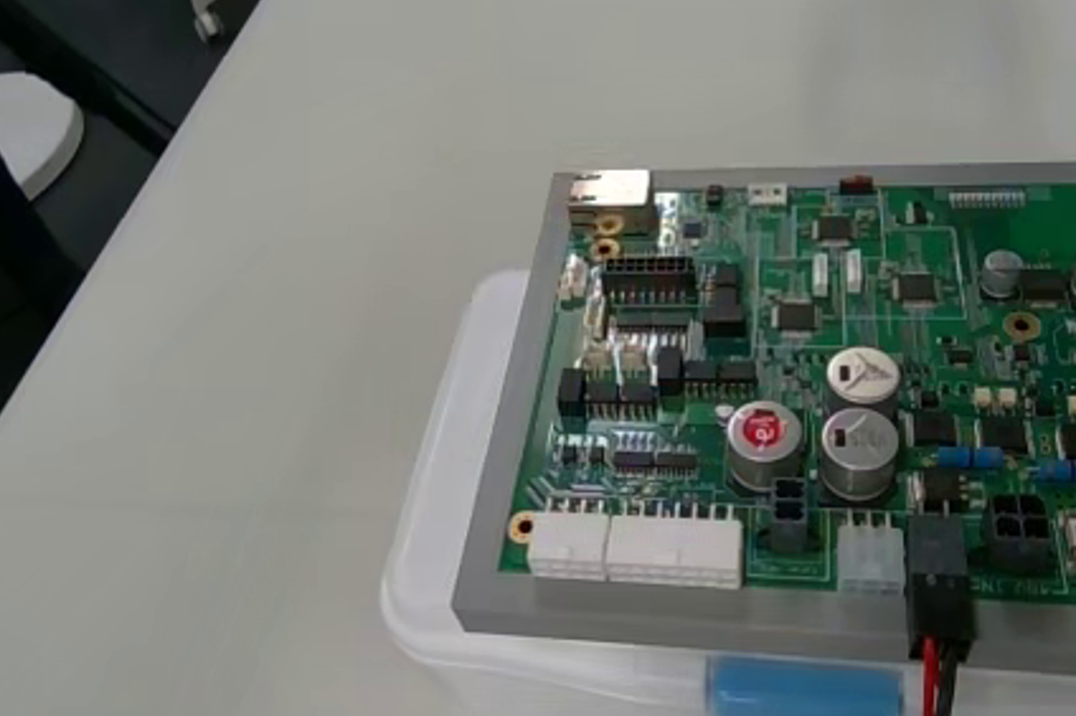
To grasp the white connector at (706, 552), the gripper must open about 17 mm.
From the look of it, the black plug at (937, 575) is 216 mm from the camera.
The range from the camera to the white connector at (706, 552) is 232 mm.
